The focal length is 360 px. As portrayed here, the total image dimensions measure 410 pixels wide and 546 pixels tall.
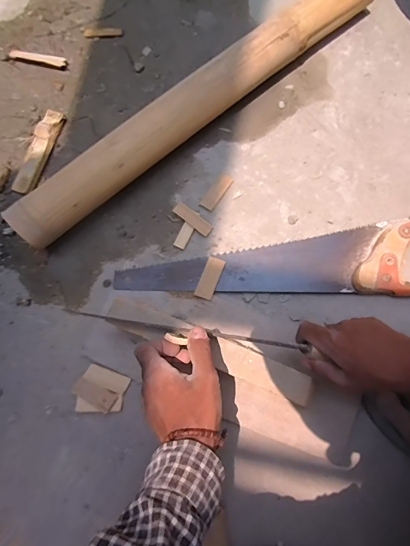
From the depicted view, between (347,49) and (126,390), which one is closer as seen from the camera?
(126,390)

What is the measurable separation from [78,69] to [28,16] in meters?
0.136

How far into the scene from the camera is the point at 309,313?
1.690ft

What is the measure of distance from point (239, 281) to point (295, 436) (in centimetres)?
22.7

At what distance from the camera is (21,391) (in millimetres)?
519

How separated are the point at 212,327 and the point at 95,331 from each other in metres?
0.167

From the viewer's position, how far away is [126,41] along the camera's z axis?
0.657m

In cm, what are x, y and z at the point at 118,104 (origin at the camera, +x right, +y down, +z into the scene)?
(-13.9, -27.3, 62.8)

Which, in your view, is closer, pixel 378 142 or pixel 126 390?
pixel 126 390

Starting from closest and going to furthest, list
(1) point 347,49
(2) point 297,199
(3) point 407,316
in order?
1. (3) point 407,316
2. (2) point 297,199
3. (1) point 347,49

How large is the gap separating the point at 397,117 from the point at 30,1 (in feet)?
2.143

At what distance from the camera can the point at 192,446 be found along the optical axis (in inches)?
12.10

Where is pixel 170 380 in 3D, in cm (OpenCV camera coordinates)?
(-3.2, 10.5, 35.1)

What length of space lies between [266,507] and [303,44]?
0.679 m

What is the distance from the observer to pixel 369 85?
1.962ft

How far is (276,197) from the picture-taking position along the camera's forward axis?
0.563m

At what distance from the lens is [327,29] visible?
0.581 metres

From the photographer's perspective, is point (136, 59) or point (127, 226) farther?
point (136, 59)

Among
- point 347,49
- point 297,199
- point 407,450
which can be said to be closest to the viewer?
point 407,450

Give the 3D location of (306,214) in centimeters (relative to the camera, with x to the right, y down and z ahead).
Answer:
(15.8, -9.0, 55.9)

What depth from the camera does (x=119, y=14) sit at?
673 mm

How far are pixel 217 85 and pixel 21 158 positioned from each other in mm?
326

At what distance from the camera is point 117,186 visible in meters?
0.550
